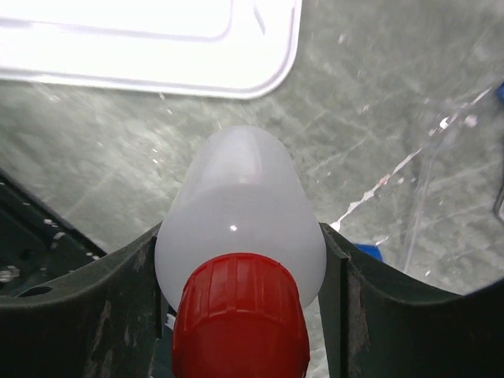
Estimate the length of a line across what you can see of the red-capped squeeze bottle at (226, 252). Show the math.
Real span ≈ 5.8 cm
Edges: (155, 252), (325, 252)
Apparent span = 325 - 155 = 170 px
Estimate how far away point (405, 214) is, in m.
0.251
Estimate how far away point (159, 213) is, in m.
0.249
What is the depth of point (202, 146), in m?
0.230
